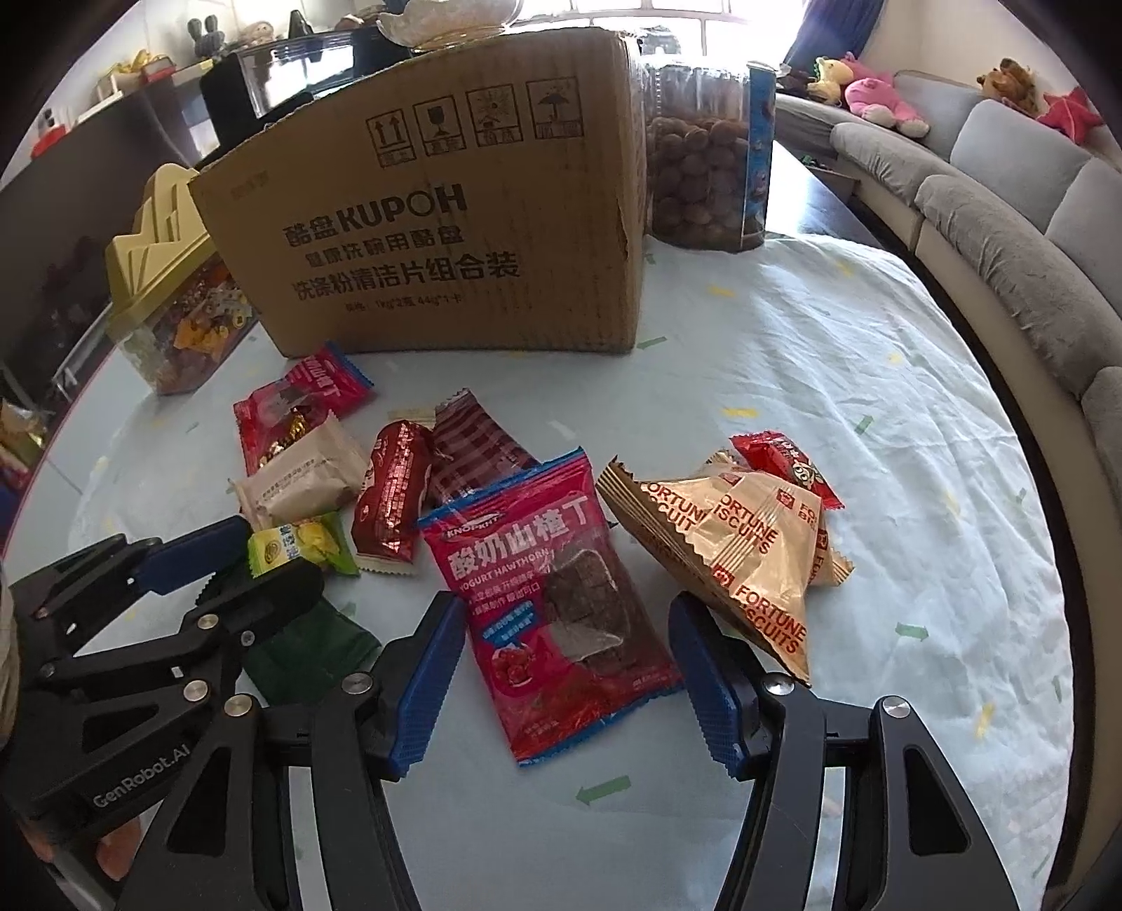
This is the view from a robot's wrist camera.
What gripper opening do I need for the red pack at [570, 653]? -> 4.8 centimeters.
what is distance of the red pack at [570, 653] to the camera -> 11.2 centimeters.
